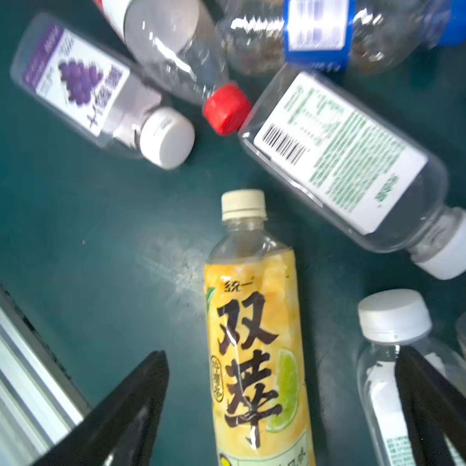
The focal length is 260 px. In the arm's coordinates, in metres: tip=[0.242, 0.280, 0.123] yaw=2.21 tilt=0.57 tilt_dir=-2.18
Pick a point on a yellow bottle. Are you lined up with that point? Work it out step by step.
Yellow bottle: pixel (257, 282)
Where the gripper would land: (292, 308)
Error right in the image ≈ -0.019 m
Error up in the image ≈ 0.016 m
Image right, in the arm's axes = (cos(yaw), sin(yaw)) = (cos(2.21), sin(2.21)) = (-0.597, 0.803)
Image up, in the arm's axes = (-sin(yaw), cos(yaw)) = (-0.803, -0.597)
Move = error right × image right + error up × image up = -0.019 × (-0.597, 0.803) + 0.016 × (-0.803, -0.597) = (-0.002, -0.025) m
New position = tip + move = (0.242, 0.280) + (-0.002, -0.025) = (0.240, 0.255) m
Distance to move = √((-0.002)² + (-0.025)²) = 0.025 m
Lined up (within 0.02 m)? 0.025 ≥ 0.02, so no
